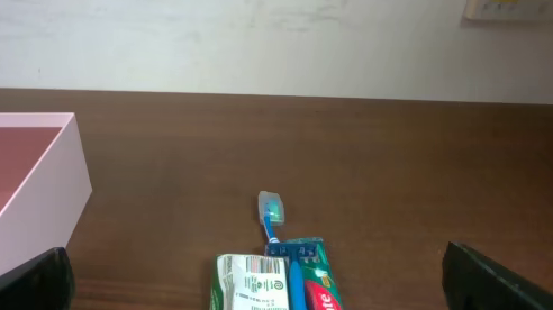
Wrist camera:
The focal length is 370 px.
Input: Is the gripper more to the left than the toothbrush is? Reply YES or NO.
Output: YES
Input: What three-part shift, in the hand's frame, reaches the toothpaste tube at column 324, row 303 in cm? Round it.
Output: 5 cm right, then 14 cm down, then 11 cm forward
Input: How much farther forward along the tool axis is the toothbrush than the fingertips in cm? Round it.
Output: 21 cm
